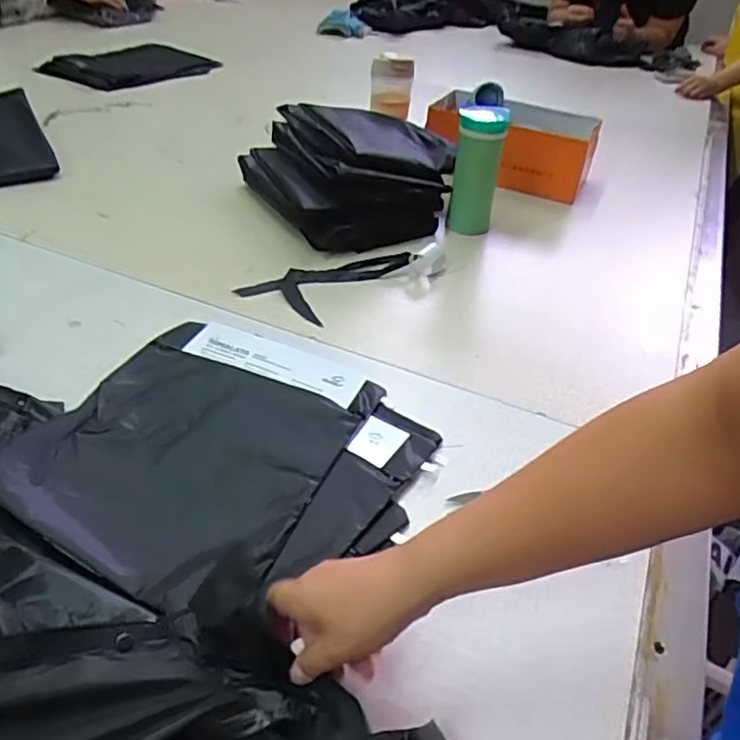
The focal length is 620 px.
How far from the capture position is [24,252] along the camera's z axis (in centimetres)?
88.6

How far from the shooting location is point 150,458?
23.32 inches

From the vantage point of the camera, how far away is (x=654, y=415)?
0.369 meters

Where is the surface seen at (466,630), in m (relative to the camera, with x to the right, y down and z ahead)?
(0.076, 0.205, 0.490)

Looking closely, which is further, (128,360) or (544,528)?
(128,360)

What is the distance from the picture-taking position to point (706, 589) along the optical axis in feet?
1.670

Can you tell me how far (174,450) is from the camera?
23.73 inches

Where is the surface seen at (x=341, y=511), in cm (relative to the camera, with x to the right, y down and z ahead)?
(-2.6, 12.8, 56.1)

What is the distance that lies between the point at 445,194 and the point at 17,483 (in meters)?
0.761

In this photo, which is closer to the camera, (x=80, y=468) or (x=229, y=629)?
(x=229, y=629)

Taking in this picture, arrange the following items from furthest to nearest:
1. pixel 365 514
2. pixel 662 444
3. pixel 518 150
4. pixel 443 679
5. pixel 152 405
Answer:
pixel 518 150
pixel 152 405
pixel 365 514
pixel 443 679
pixel 662 444

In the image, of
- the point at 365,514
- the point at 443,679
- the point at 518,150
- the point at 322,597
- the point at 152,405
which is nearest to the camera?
the point at 322,597

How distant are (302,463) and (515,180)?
0.970 metres

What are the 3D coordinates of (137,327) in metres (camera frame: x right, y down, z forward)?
(-0.291, -0.053, 0.777)

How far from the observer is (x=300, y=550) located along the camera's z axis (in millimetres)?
531

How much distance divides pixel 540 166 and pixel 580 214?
13.1 centimetres

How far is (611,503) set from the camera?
0.373 metres

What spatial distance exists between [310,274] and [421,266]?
0.167m

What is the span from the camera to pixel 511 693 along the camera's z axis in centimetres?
45.8

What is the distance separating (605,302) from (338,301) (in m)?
0.590

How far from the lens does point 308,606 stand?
0.408 metres

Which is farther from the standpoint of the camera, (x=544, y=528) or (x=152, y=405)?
(x=152, y=405)

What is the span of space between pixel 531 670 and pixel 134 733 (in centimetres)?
28.3
